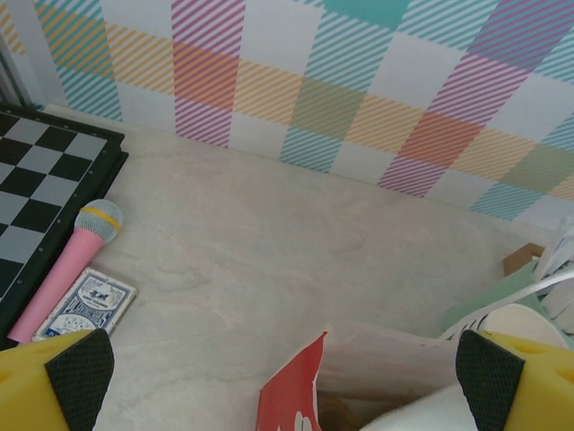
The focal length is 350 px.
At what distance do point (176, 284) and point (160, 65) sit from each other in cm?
29.8

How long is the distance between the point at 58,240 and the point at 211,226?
0.186m

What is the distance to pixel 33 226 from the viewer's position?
15.91 inches

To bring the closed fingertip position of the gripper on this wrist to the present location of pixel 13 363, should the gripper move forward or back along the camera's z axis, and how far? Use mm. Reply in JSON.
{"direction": "back", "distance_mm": 21}

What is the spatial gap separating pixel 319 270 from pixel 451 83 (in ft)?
0.985

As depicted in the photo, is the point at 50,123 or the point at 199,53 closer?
the point at 199,53

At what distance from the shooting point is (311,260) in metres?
0.505

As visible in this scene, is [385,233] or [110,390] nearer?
[110,390]

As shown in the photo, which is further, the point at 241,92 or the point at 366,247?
the point at 366,247

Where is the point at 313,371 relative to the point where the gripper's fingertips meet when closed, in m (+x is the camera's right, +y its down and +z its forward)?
(0.016, 0.049, 0.098)

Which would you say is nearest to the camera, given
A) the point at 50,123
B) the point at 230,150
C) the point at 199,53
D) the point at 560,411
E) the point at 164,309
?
the point at 560,411

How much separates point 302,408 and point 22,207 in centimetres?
40.1

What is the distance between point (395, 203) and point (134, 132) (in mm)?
448

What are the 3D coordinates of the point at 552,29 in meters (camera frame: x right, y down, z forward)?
(0.296, -0.204, 0.381)

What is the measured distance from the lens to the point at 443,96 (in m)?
0.463

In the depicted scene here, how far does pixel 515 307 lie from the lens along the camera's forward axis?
0.342 m

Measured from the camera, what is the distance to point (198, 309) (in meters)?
0.433

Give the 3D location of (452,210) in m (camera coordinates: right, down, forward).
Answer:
(0.302, -0.011, 0.621)

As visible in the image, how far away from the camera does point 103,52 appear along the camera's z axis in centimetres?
47.8

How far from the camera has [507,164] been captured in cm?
53.9

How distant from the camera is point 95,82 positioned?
52.0cm

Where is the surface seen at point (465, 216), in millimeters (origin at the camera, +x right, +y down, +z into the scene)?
(324, 0, 619)

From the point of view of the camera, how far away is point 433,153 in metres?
0.542

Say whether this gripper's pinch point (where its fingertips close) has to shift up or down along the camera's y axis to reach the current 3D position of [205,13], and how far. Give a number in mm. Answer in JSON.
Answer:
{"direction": "up", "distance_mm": 278}

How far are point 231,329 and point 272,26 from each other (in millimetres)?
368

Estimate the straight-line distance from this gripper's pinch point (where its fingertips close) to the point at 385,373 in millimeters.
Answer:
211

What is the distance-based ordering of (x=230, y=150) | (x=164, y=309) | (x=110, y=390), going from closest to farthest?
1. (x=110, y=390)
2. (x=164, y=309)
3. (x=230, y=150)
